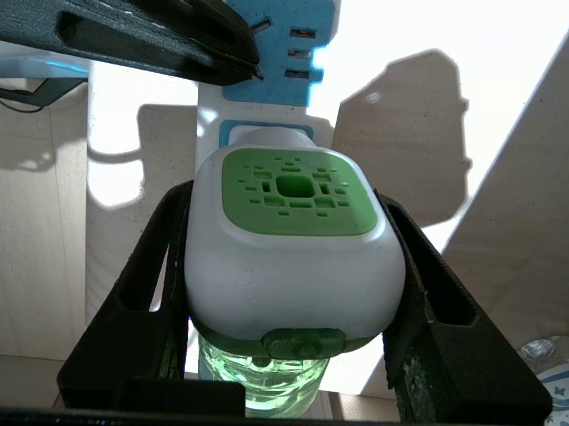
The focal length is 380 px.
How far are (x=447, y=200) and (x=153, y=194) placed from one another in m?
0.155

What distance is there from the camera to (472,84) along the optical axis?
7.08 inches

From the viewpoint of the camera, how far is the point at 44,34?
10.0 cm

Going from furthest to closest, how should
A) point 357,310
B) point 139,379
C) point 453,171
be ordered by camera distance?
point 453,171
point 357,310
point 139,379

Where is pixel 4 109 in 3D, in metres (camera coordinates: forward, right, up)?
(0.883, -0.692, 0.256)

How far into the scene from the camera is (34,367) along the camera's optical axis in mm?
1266

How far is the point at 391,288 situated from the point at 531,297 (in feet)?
0.716

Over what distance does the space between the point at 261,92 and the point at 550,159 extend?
0.156 meters

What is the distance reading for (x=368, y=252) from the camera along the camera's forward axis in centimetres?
8.4

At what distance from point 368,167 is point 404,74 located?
45mm

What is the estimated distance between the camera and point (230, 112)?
5.87 inches

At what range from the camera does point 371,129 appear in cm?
18.4

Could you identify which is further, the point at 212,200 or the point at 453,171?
the point at 453,171

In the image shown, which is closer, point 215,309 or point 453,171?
point 215,309

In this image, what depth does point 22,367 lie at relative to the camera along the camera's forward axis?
1.253 m

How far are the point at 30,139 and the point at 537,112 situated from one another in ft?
3.552

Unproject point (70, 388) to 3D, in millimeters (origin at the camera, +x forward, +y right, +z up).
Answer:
(61, -36, -30)

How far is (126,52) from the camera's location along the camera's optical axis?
0.113m

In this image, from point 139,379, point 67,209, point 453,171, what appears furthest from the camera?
point 67,209

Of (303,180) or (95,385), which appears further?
(303,180)

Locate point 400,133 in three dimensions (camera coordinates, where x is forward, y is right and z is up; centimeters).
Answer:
(18.7, 5.4, 3.8)

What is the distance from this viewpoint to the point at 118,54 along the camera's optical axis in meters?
0.113

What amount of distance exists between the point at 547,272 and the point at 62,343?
56.99 inches
